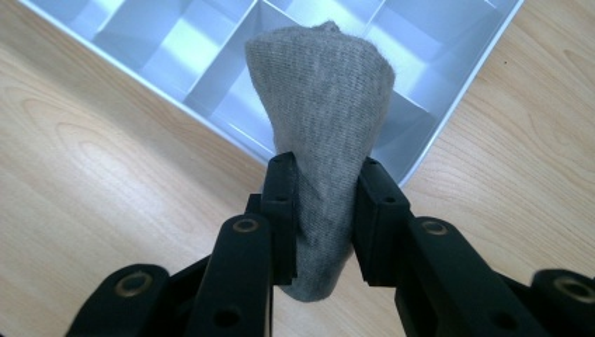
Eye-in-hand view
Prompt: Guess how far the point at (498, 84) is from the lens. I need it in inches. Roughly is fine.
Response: 10 in

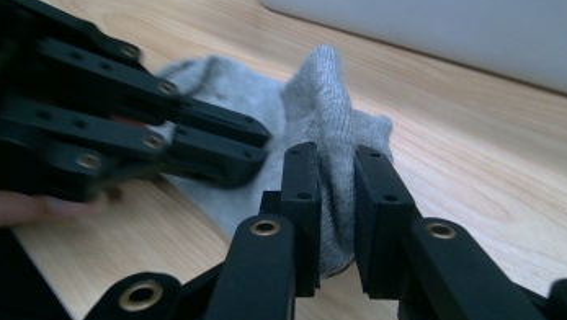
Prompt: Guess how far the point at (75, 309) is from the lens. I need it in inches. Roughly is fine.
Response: 6 in

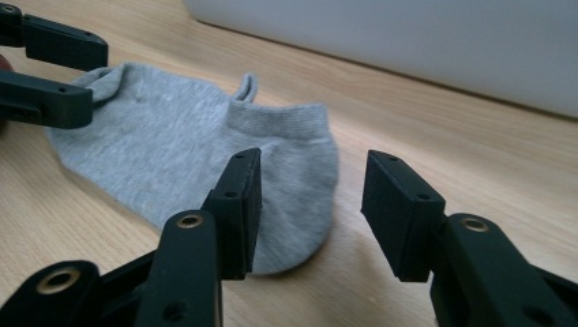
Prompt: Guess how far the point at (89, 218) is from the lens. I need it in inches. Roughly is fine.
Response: 6 in

